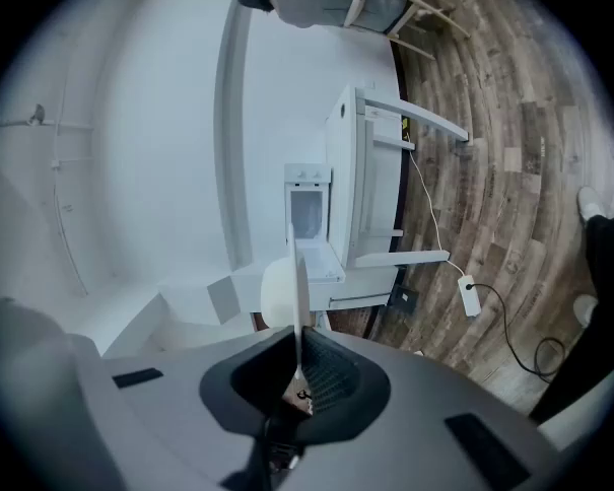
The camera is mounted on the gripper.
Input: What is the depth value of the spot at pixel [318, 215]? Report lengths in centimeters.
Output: Roughly 94.4cm.
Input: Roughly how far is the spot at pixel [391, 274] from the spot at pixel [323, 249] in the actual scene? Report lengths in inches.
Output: It's about 29.9in.
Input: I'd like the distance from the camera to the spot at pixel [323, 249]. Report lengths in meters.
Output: 0.816m or so.
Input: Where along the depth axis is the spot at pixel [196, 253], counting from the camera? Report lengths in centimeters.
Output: Close to 103.6cm.
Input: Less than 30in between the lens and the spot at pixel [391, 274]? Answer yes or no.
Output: no
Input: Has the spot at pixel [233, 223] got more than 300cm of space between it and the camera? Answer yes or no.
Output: no
